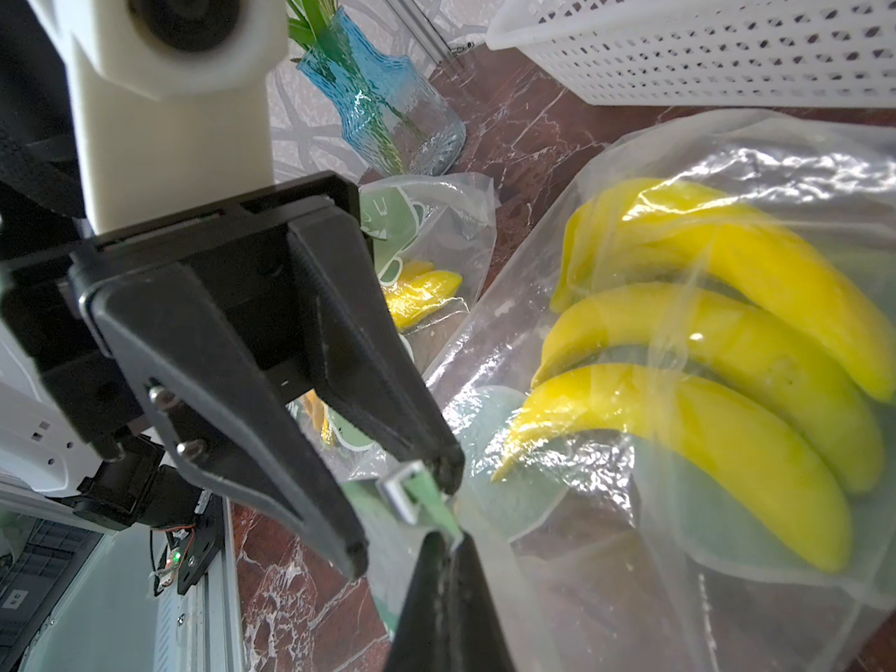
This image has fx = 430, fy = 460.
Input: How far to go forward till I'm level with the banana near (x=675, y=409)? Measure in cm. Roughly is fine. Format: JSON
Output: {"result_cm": 7}
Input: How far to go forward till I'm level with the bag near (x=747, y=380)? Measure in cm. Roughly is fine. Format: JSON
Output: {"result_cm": 7}
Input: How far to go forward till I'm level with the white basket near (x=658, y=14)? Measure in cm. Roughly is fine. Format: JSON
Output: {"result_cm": 18}
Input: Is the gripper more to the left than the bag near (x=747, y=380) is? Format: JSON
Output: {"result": true}
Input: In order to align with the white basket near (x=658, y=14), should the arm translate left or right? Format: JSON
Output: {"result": "right"}
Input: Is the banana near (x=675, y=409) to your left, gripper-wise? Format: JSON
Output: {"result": false}
